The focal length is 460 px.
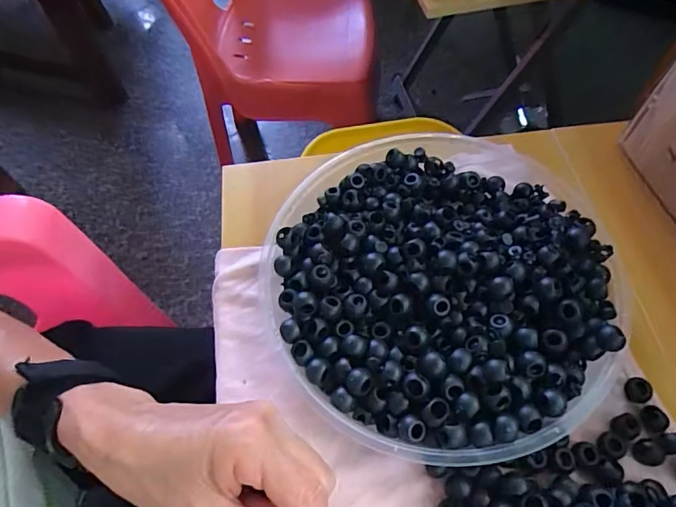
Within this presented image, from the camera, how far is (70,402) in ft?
0.846

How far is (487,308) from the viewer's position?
0.285 meters

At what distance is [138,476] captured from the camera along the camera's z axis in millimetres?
229

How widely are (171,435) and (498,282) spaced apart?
0.665 ft

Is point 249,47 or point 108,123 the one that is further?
point 108,123

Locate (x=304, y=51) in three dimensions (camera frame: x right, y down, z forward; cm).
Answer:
(-6.2, -38.2, 87.4)

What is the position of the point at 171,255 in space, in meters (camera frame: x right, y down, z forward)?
(-0.338, 0.005, 0.967)

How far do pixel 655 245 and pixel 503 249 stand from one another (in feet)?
0.572

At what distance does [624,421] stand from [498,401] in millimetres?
88

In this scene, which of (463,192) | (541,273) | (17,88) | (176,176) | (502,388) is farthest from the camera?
(17,88)

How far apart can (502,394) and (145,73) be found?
1.299 metres

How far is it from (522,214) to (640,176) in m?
0.140

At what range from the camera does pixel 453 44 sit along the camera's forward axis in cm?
104.5

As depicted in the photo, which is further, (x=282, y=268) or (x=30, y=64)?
(x=30, y=64)

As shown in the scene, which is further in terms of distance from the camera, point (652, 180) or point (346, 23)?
point (346, 23)

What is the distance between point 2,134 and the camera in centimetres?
111.9

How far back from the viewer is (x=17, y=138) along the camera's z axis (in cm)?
112.0

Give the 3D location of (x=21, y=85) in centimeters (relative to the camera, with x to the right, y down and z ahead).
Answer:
(-76.6, -41.0, 117.7)

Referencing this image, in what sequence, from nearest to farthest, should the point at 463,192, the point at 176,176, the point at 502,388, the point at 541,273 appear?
the point at 502,388
the point at 541,273
the point at 463,192
the point at 176,176

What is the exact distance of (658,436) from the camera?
263 millimetres

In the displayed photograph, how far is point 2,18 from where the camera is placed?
1.065 meters

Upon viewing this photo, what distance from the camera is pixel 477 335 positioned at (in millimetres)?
276

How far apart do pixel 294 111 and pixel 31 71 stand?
766 millimetres
